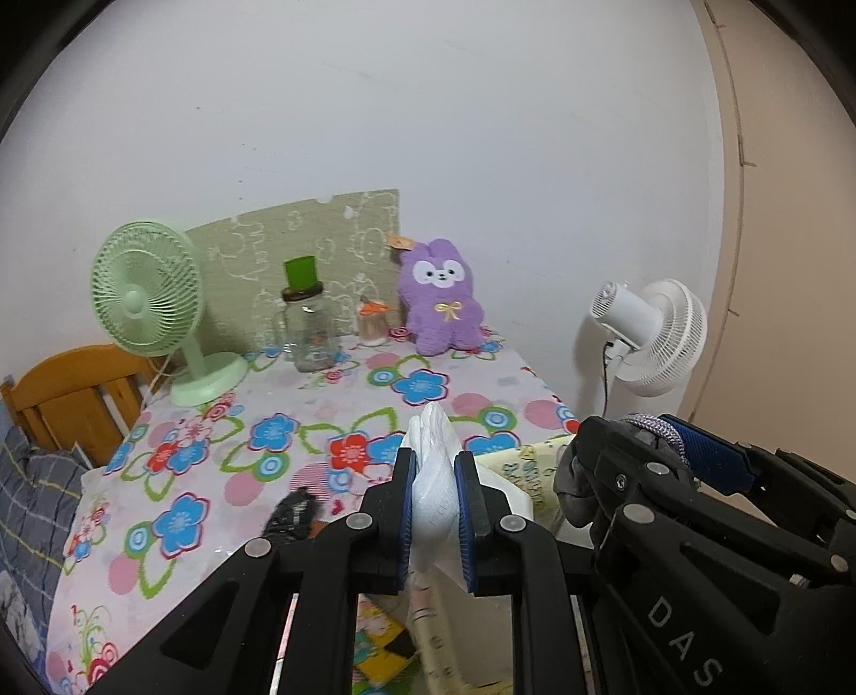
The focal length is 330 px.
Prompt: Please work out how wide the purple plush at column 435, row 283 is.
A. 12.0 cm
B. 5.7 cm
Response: A.

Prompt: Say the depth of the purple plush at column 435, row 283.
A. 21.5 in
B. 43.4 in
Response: A.

